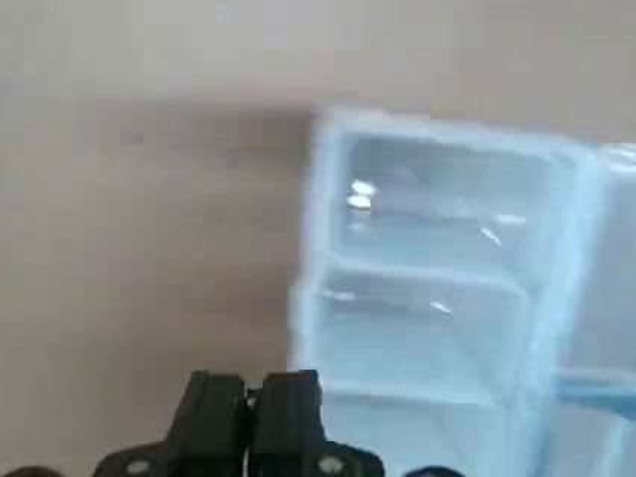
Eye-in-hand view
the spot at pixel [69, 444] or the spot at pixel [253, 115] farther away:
The spot at pixel [69, 444]
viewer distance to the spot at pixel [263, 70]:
0.31 metres
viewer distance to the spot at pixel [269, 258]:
0.34 metres
